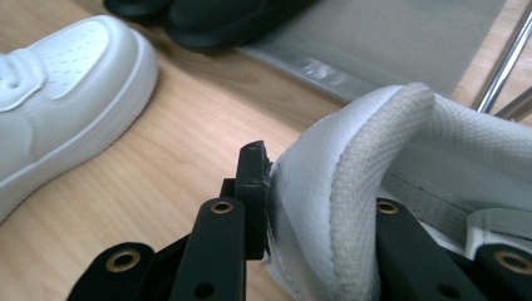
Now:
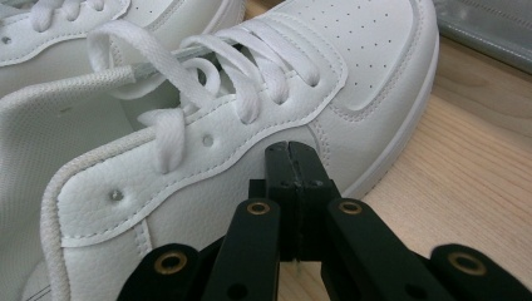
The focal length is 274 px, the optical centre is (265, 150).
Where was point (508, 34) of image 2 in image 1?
[353, 88]
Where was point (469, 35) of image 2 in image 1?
[328, 89]
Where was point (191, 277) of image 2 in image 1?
on the gripper
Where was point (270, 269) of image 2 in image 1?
on the gripper
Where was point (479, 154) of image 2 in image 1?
hidden
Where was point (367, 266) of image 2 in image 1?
on the gripper
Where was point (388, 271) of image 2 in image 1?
on the gripper
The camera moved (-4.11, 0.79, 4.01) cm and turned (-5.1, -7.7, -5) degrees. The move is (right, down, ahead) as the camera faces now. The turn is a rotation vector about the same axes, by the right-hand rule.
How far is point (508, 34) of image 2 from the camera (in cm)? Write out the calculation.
Match in image 1: (353, 88)
Lens distortion: small
With the camera's turn undone = (353, 88) rotated by (5.1, 7.7, 5) degrees = (405, 68)
Disparity in x = 405 - 508 = -103 px
Pixels from centre = 405 - 265 = 140 px
Depth = (focal length * move right - pixels from centre * move ahead) / disparity = (274 * (-4.11) - 140 * 4.01) / (-103) = (-1126.14 - 561.4) / (-103) = -1687.54 / (-103) = 16.4 cm
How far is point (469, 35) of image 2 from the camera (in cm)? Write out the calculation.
Match in image 1: (328, 89)
Lens distortion: small
With the camera's turn undone = (328, 89) rotated by (5.1, 7.7, 5) degrees = (377, 67)
Disparity in x = 377 - 469 = -92 px
Pixels from centre = 377 - 265 = 112 px
Depth = (focal length * move right - pixels from centre * move ahead) / disparity = (274 * (-4.11) - 112 * 4.01) / (-92) = (-1126.14 - 449.12) / (-92) = -1575.26 / (-92) = 17.1 cm
